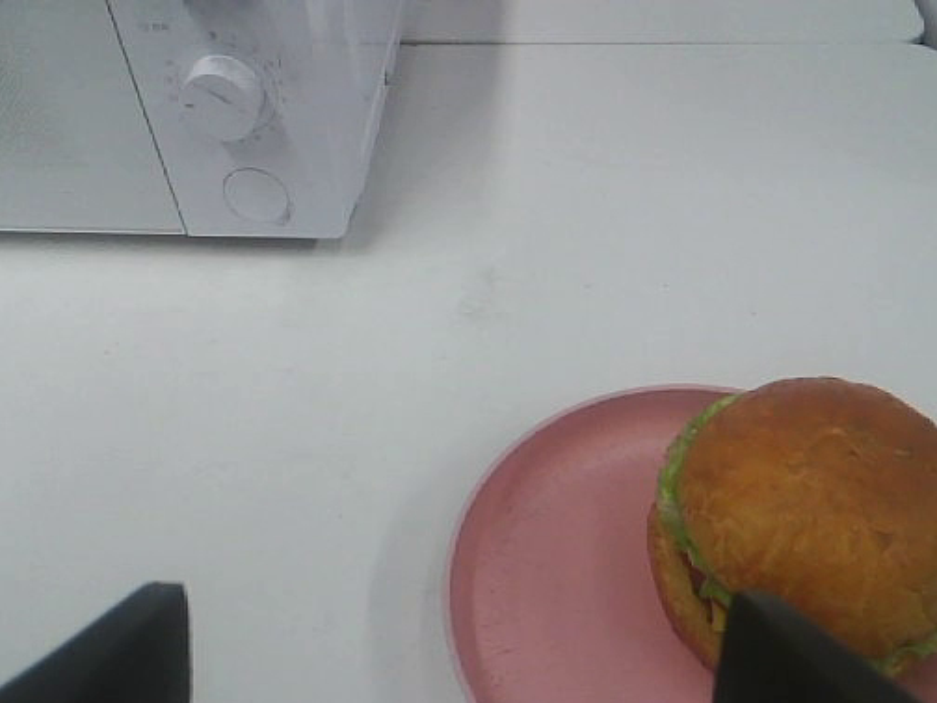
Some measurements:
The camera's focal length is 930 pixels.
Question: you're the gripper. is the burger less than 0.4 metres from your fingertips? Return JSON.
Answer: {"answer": true}

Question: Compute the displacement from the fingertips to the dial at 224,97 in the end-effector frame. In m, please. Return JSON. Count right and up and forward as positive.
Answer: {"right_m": -0.103, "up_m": 0.054, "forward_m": 0.360}

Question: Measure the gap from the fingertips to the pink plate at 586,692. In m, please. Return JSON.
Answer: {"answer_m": 0.257}

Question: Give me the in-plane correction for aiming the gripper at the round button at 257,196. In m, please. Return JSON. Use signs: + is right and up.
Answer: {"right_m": -0.100, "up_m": 0.003}

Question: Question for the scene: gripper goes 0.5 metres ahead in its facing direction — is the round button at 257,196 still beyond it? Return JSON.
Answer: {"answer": false}

